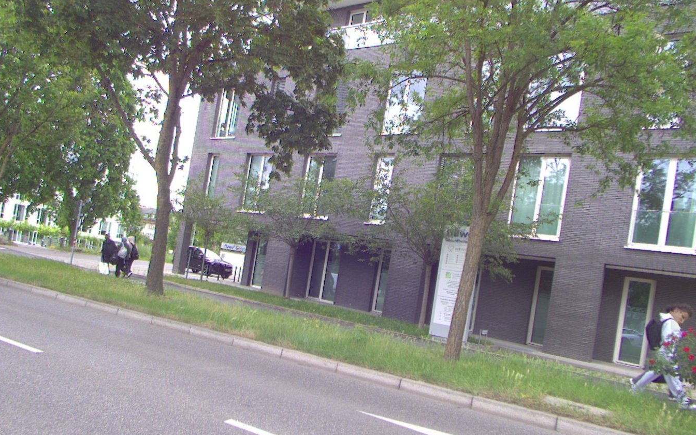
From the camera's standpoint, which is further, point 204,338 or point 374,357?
point 204,338

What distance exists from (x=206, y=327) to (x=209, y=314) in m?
1.10

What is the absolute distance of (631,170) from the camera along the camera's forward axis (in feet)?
31.1

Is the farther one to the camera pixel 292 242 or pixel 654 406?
pixel 292 242

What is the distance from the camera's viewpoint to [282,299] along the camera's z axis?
722 inches

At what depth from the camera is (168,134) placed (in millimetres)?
11910

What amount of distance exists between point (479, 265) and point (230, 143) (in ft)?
61.0

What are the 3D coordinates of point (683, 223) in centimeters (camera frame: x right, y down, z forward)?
(949, 23, 1531)

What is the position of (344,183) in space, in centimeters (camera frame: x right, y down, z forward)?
(-18, -114, 1850)

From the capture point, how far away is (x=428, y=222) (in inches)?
630

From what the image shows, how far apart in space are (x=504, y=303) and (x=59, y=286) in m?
14.3

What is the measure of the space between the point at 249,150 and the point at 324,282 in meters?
7.06

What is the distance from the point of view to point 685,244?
15224 mm

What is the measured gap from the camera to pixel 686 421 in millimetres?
6358

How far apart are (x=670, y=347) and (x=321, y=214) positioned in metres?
12.0

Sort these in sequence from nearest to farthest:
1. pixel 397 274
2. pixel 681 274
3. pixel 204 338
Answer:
pixel 204 338
pixel 681 274
pixel 397 274

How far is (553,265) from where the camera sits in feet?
58.7

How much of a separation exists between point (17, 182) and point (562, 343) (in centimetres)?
3167

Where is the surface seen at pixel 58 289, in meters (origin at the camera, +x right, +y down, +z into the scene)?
(-6.59, 1.57, 11.11)

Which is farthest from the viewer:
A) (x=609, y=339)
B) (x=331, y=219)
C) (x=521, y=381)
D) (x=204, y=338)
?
(x=331, y=219)

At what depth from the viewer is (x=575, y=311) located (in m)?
16.0

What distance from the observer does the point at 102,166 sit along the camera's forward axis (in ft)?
122

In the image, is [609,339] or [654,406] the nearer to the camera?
[654,406]
